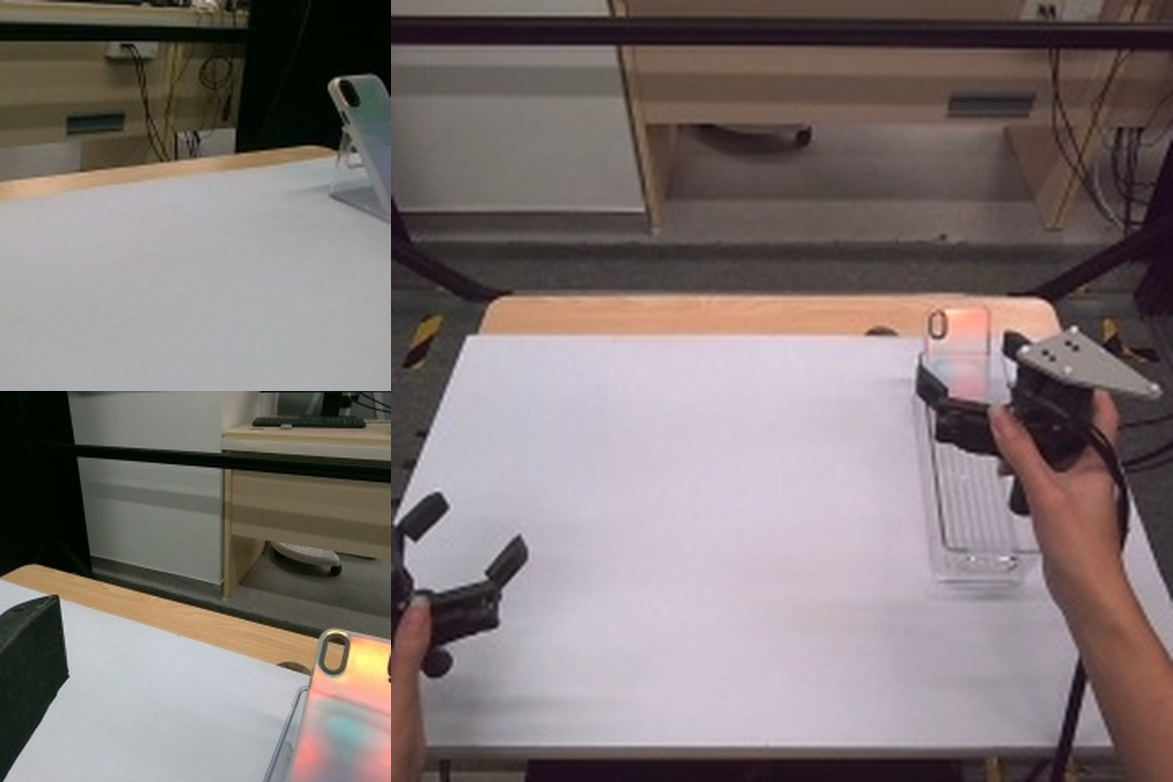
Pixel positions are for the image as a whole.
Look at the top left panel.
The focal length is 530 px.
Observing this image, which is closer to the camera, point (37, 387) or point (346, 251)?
point (37, 387)

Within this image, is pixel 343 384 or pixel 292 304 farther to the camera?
pixel 292 304

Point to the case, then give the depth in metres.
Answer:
(382, 144), 0.553 metres

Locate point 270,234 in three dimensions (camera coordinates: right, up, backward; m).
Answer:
(0.061, -0.033, -0.474)

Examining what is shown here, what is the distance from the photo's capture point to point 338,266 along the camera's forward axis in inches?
17.19

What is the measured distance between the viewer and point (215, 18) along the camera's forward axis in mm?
1769

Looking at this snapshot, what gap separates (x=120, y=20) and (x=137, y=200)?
1.199 m

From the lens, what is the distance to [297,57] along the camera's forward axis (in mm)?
1558

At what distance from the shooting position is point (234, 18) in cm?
182.1

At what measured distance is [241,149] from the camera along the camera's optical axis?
5.672 ft

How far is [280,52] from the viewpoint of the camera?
1.577 meters

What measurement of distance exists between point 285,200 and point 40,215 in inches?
9.85

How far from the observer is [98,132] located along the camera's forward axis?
1.704m

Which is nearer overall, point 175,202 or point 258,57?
point 175,202

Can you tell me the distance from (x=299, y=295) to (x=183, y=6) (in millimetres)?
1697

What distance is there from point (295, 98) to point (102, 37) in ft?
2.011

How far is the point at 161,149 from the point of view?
1868 millimetres

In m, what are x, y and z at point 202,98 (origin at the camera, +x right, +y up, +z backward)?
(0.017, 0.341, -1.893)
